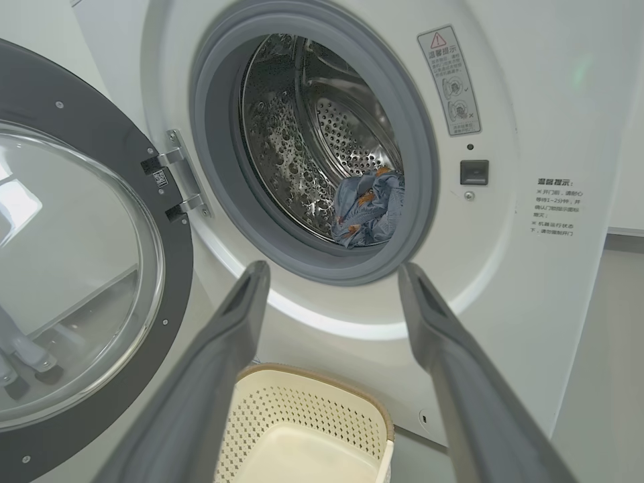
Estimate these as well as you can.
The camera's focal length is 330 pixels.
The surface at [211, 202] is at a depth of 47 cm.
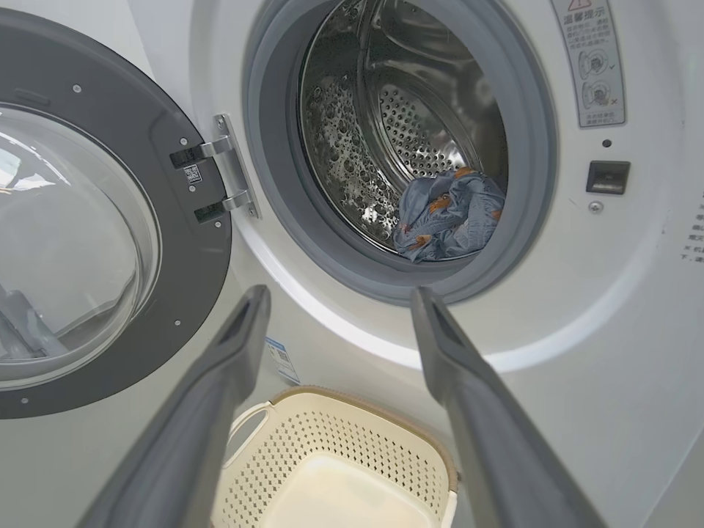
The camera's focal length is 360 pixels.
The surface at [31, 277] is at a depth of 34 cm.
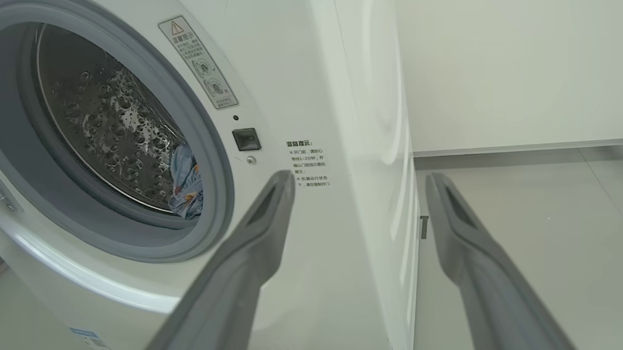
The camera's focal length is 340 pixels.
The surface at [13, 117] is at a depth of 41 cm.
